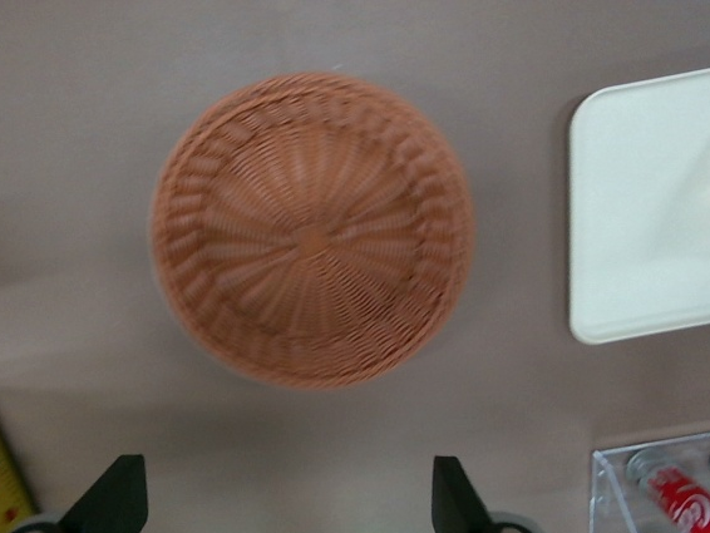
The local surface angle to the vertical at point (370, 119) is 25 degrees.
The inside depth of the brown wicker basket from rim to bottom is 4.8 centimeters.
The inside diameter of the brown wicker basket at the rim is 27.3 centimeters.
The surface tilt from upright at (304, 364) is 28 degrees.
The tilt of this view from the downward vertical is 17 degrees.
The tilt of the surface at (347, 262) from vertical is 89 degrees.
